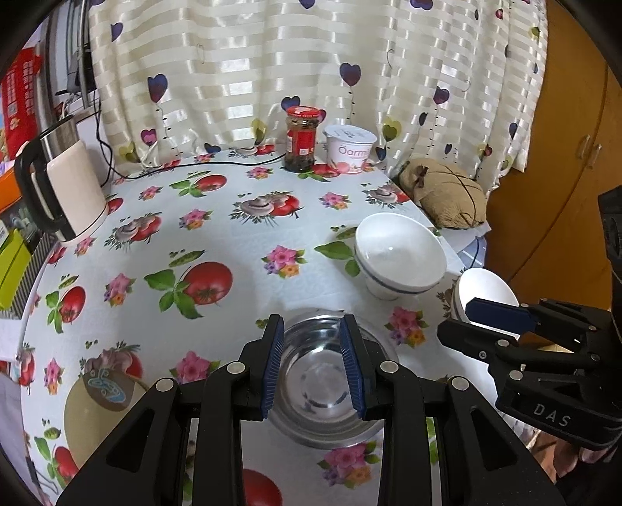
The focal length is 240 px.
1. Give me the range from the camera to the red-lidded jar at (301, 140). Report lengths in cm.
42.1 cm.
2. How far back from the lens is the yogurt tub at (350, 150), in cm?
44.1 cm.
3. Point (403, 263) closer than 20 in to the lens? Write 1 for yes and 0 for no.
1
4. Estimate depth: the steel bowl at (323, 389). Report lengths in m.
0.210 m.
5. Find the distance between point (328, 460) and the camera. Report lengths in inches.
6.4 in.
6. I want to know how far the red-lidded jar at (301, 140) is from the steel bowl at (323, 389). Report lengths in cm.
41.6 cm.
